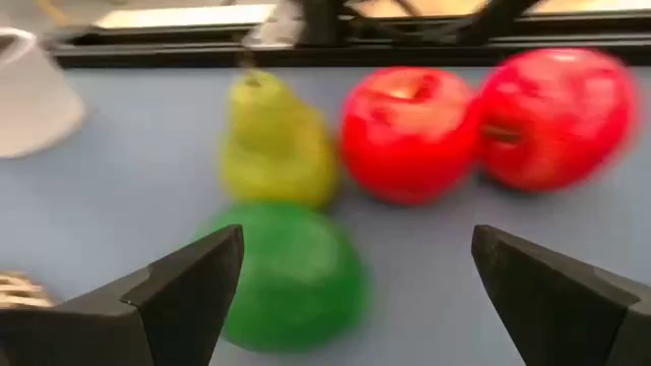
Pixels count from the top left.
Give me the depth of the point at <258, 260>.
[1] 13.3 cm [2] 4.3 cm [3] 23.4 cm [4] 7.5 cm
[1]

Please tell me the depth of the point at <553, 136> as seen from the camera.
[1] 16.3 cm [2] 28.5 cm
[1]

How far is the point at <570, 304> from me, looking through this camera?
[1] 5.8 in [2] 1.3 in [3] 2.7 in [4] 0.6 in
[3]

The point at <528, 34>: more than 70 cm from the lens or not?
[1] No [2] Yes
[1]

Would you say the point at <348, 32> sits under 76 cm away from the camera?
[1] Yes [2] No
[1]

